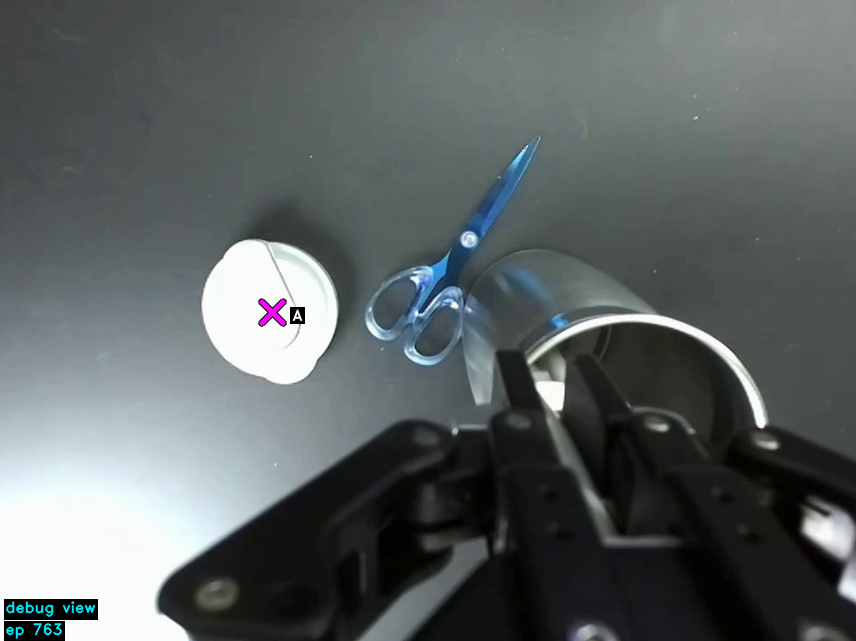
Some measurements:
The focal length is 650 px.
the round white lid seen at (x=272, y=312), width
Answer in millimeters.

It's about 88 mm across.

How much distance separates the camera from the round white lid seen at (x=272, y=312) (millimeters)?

The depth is 418 mm.

